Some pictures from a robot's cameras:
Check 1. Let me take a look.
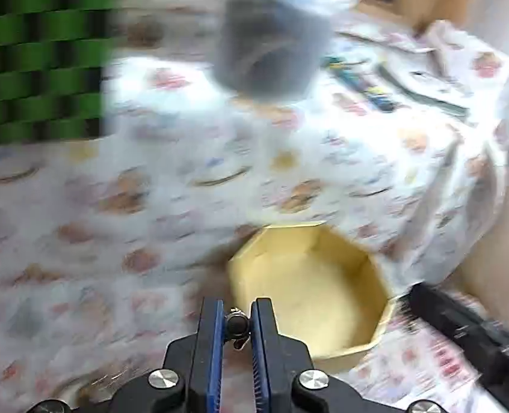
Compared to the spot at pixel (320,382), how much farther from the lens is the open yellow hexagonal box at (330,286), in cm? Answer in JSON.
{"value_cm": 23.6}
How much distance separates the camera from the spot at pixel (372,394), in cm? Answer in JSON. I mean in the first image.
{"value_cm": 24.2}
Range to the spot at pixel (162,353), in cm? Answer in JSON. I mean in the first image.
{"value_cm": 23.6}
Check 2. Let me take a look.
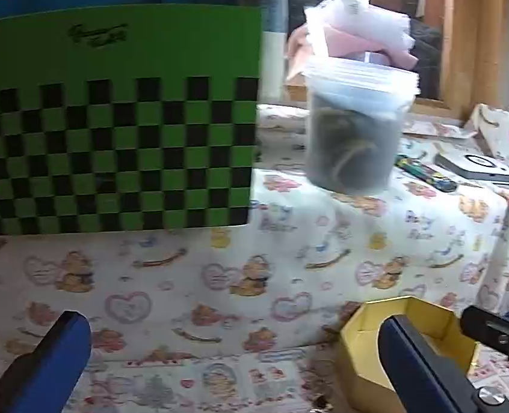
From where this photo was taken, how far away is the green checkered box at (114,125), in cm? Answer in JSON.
{"value_cm": 18.4}
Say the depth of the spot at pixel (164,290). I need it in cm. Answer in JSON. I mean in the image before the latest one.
{"value_cm": 27.3}
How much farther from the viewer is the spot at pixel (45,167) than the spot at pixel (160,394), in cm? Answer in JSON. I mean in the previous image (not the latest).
{"value_cm": 11.7}
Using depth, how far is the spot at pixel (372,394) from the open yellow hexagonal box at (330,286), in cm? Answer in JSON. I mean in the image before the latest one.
{"value_cm": 10.2}
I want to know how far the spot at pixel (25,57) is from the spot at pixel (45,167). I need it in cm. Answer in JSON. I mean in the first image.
{"value_cm": 8.0}
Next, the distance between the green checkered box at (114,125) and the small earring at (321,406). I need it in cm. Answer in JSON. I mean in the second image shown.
{"value_cm": 25.1}
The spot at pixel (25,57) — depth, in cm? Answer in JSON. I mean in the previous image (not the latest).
{"value_cm": 12.0}
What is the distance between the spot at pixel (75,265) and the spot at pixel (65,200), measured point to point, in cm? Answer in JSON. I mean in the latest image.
{"value_cm": 6.3}
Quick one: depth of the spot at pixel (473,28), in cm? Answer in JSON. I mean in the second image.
{"value_cm": 40.5}
